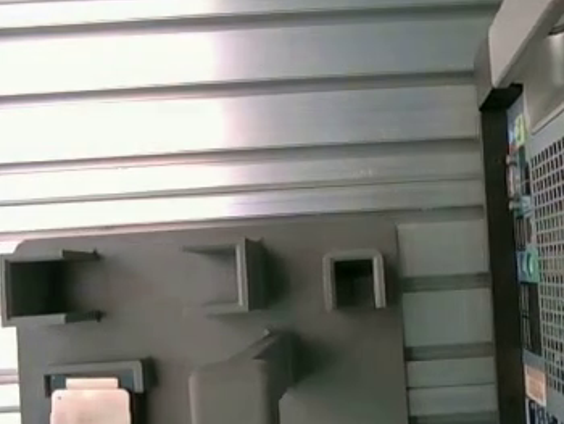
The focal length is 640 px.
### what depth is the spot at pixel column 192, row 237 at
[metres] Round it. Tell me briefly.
Looks like 0.37 m.

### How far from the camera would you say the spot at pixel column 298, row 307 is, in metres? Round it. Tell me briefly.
0.36 m.

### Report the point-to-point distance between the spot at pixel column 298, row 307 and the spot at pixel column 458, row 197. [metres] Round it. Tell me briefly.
About 0.11 m, straight-line.

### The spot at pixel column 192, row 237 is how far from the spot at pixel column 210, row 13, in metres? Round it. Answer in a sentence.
It's about 0.13 m.

